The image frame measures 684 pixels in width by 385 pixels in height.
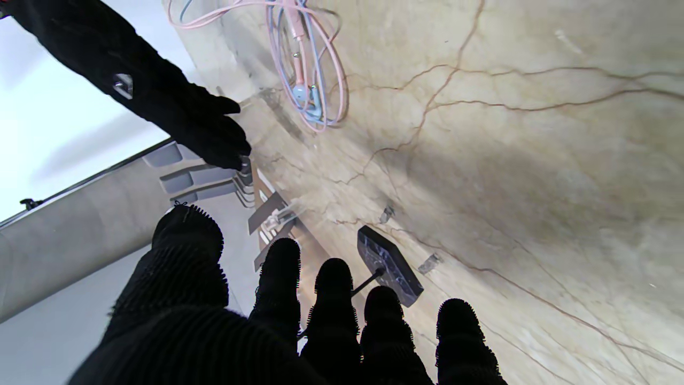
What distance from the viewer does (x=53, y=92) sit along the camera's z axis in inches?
47.00

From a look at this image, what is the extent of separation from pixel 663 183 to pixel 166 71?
303 mm

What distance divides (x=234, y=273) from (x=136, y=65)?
543 mm

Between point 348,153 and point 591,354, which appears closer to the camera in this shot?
point 591,354

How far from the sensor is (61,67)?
115.7 cm

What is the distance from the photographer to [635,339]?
116 mm

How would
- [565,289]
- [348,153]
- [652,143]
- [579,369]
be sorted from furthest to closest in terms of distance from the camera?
[348,153], [579,369], [565,289], [652,143]

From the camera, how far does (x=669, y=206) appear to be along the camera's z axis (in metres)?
0.083

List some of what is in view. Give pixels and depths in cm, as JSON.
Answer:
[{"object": "coil", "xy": [306, 64], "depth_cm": 22.7}]

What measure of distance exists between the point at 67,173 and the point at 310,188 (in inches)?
62.75

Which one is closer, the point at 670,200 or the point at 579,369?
the point at 670,200

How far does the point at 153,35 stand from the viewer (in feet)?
3.983

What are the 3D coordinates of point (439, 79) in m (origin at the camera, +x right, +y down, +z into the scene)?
(0.047, -0.054, 0.129)

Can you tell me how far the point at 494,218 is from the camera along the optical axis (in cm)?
14.8

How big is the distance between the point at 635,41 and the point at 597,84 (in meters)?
0.013

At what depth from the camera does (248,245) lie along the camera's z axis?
73.4 cm

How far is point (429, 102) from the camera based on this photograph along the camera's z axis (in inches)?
5.56

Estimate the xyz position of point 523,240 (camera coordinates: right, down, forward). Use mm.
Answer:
(91, 18, 139)
